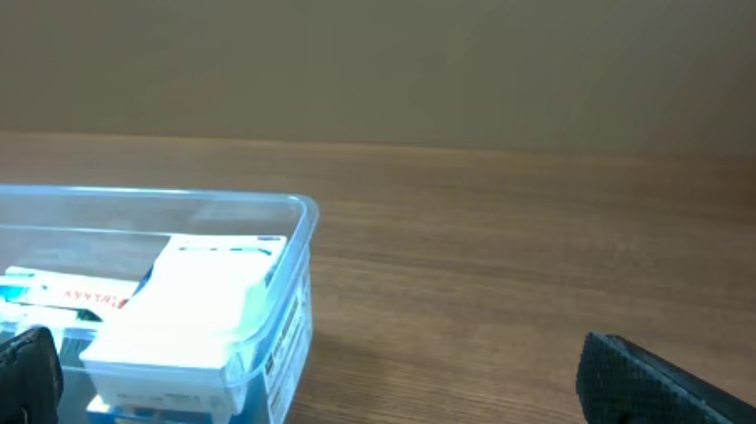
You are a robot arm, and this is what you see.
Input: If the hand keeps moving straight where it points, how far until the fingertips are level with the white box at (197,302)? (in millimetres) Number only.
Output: 156
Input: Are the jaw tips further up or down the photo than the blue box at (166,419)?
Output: up
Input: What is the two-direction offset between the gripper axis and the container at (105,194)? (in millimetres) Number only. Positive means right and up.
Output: (-162, -110)
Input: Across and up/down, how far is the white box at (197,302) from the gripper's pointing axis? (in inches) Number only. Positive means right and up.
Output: (-2.9, -4.6)
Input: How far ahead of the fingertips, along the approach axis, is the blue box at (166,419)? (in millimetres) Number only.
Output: 113
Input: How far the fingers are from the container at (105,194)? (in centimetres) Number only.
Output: 32.7
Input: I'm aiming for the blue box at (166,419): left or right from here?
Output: left
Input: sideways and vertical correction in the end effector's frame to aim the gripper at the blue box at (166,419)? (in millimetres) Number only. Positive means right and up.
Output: (-82, -153)
